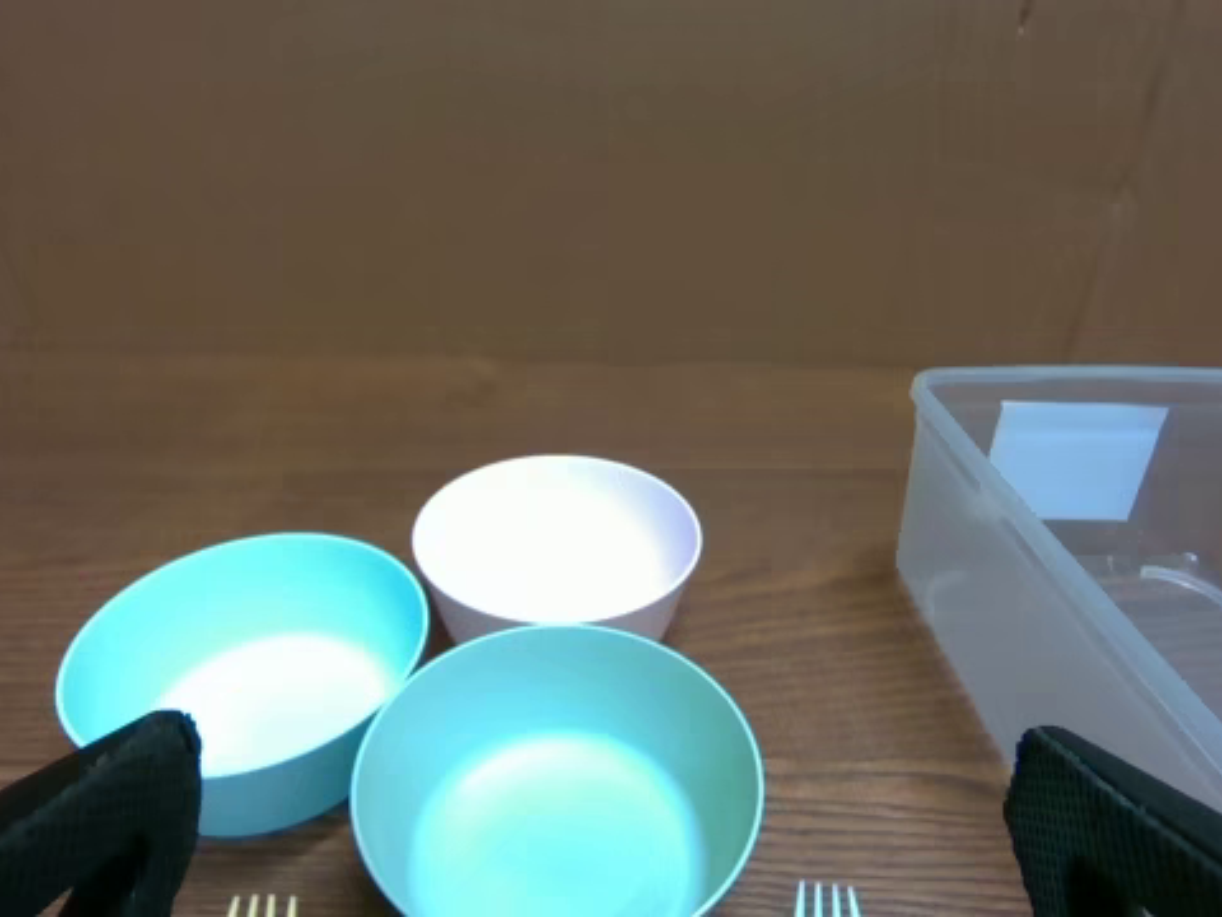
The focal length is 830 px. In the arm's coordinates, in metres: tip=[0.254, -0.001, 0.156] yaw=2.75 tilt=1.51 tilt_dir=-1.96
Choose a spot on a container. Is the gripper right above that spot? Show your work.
Container: at (1159, 546)
Spot straight below the gripper: below the image
Gap right in the image ~ 0.284 m
Gap up in the image ~ 0.275 m
Image right, in the arm's axes = (cos(yaw), sin(yaw)) = (cos(2.75), sin(2.75)) = (-0.924, 0.382)
Image up, in the arm's axes = (-sin(yaw), cos(yaw)) = (-0.382, -0.924)
Move = gap right * image right + gap up * image up = 0.284 * (-0.924, 0.382) + 0.275 * (-0.382, -0.924) = (-0.367, -0.146) m
Goal = tip + move = (0.254, -0.001) + (-0.367, -0.146) = (-0.113, -0.147) m
Distance to move = sqrt((-0.367)**2 + (-0.146)**2) = 0.395 m
Lined up (within 0.02 m)? 0.395 >= 0.02, so no
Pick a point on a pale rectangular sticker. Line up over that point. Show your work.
Pale rectangular sticker: at (1075, 449)
Spot straight below the gripper: below the image
Gap right in the image ~ 0.222 m
Gap up in the image ~ 0.274 m
Image right, in the arm's axes = (cos(yaw), sin(yaw)) = (cos(2.75), sin(2.75)) = (-0.924, 0.382)
Image up, in the arm's axes = (-sin(yaw), cos(yaw)) = (-0.382, -0.924)
Move = gap right * image right + gap up * image up = 0.222 * (-0.924, 0.382) + 0.274 * (-0.382, -0.924) = (-0.310, -0.168) m
Goal = tip + move = (0.254, -0.001) + (-0.310, -0.168) = (-0.056, -0.169) m
Distance to move = sqrt((-0.310)**2 + (-0.168)**2) = 0.353 m
Lined up already (within 0.02 m)? 0.353 >= 0.02, so no
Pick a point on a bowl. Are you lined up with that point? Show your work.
Bowl: at (260, 638)
Spot straight below the gripper: below the image
Gap right in the image ~ -0.136 m
Gap up in the image ~ 0.188 m
Image right, in the arm's axes = (cos(yaw), sin(yaw)) = (cos(2.75), sin(2.75)) = (-0.924, 0.382)
Image up, in the arm's axes = (-sin(yaw), cos(yaw)) = (-0.382, -0.924)
Move = gap right * image right + gap up * image up = -0.136 * (-0.924, 0.382) + 0.188 * (-0.382, -0.924) = (0.054, -0.226) m
Goal = tip + move = (0.254, -0.001) + (0.054, -0.226) = (0.308, -0.227) m
Distance to move = sqrt(0.054**2 + (-0.226)**2) = 0.232 m
Lined up (within 0.02 m)? 0.232 >= 0.02, so no
